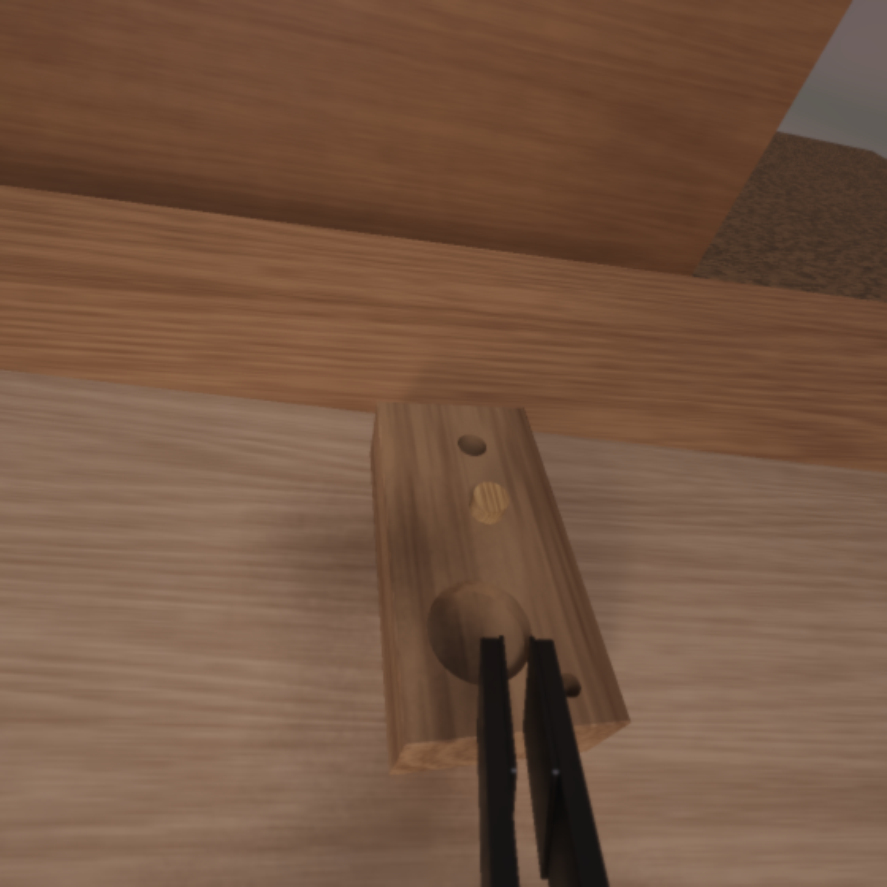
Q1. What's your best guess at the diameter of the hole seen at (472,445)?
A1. 1.0 centimeters.

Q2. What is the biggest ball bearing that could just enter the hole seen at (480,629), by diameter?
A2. 2.8 centimeters.

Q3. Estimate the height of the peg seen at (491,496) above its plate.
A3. 0.6 centimeters.

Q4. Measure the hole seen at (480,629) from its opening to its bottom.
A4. 0.7 centimeters.

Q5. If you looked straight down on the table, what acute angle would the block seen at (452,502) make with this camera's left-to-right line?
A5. 82 degrees.

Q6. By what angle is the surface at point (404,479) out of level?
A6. 0 degrees.

